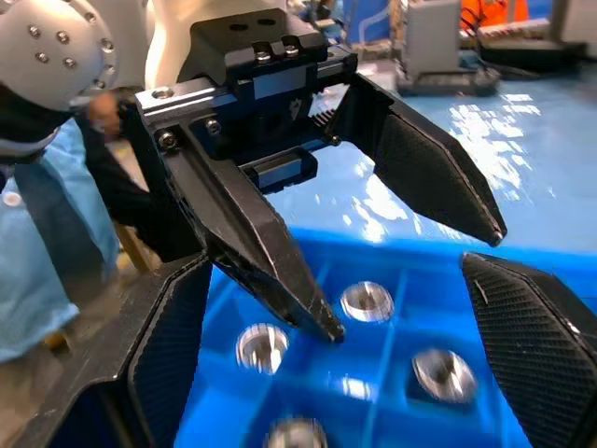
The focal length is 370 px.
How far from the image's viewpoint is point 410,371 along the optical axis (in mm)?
196

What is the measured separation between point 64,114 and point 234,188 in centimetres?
16.3

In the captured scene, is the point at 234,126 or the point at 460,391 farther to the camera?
the point at 460,391

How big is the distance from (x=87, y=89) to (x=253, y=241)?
0.545ft

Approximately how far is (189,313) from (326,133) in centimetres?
8.6

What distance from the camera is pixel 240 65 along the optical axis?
10.9 centimetres

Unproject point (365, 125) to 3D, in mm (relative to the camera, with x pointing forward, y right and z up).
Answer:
(137, 27, 37)

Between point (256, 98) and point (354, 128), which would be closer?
point (256, 98)

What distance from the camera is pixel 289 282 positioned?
0.082 meters

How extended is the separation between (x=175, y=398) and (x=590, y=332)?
0.258ft

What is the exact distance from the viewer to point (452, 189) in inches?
4.17

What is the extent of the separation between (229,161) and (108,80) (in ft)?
0.448

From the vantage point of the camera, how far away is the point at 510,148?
1.494ft

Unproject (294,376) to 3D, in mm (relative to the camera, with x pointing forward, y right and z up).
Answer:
(197, 0, -82)

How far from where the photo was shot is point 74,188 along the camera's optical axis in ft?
2.579

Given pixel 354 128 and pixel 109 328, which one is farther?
pixel 354 128

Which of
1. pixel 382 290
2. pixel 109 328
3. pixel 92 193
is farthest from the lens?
pixel 92 193

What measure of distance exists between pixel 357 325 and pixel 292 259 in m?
0.152

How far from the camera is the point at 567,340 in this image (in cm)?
6.4

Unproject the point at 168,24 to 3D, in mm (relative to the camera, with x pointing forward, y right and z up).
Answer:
(136, -47, 75)

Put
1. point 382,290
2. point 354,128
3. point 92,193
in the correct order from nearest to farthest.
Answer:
point 354,128 → point 382,290 → point 92,193

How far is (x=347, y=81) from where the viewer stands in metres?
0.133

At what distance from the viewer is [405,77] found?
2.527ft
